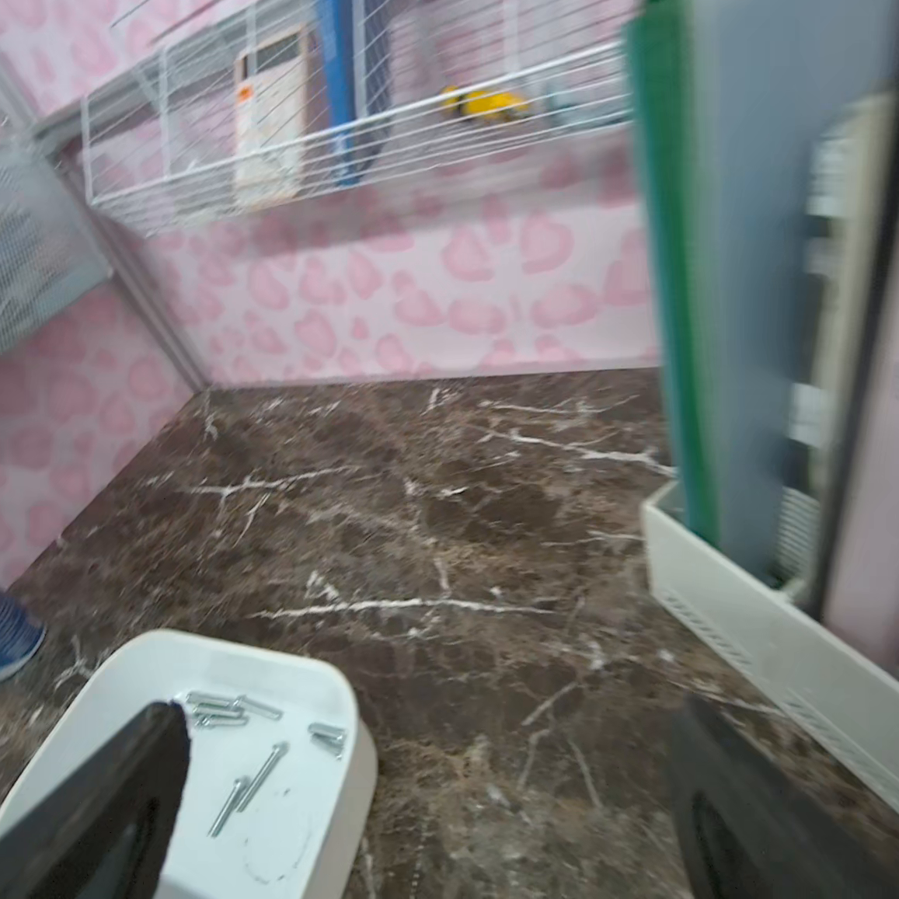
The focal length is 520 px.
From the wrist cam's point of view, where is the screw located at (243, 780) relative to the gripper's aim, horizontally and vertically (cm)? 12.4 centimeters left / 28.2 centimeters down
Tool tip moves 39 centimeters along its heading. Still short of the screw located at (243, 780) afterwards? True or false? false
